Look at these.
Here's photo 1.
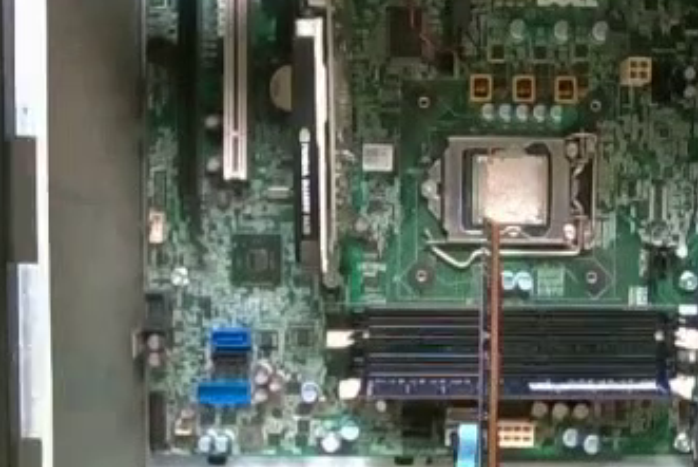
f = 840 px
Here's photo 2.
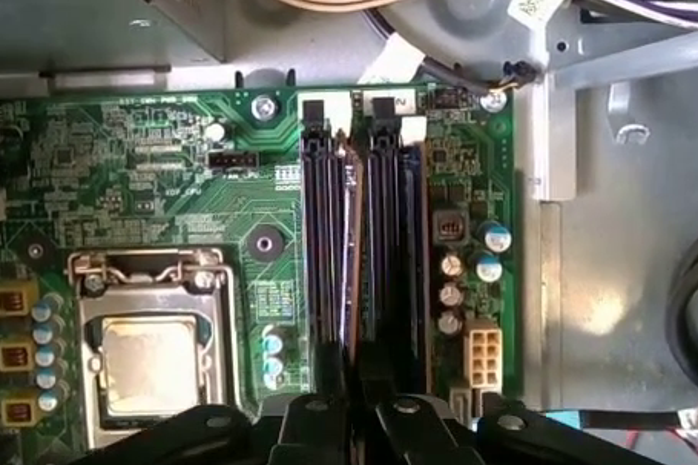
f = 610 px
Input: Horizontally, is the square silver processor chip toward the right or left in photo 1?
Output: right
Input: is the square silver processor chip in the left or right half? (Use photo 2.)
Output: left
